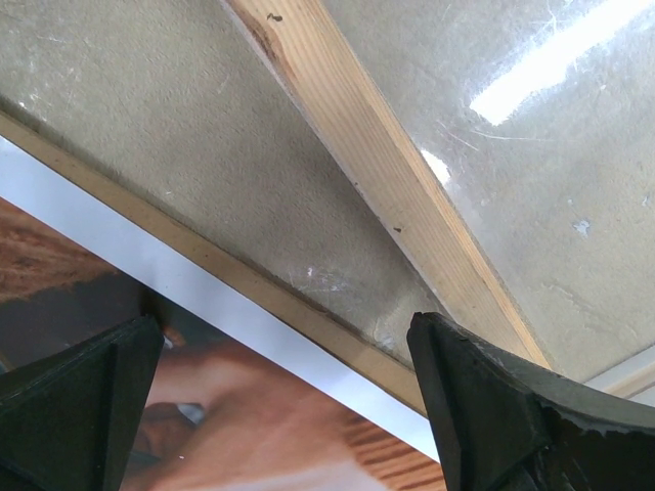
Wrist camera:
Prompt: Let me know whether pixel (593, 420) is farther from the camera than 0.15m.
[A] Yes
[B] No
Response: [B]

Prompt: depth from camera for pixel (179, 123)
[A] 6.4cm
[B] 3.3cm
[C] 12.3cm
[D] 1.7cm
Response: [C]

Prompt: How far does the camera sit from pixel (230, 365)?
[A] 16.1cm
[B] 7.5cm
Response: [A]

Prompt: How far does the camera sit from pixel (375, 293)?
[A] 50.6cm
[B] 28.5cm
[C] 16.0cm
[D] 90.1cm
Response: [C]

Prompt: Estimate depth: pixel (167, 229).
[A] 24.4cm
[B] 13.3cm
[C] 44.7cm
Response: [B]

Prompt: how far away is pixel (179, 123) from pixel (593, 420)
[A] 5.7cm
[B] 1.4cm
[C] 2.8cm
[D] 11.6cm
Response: [D]

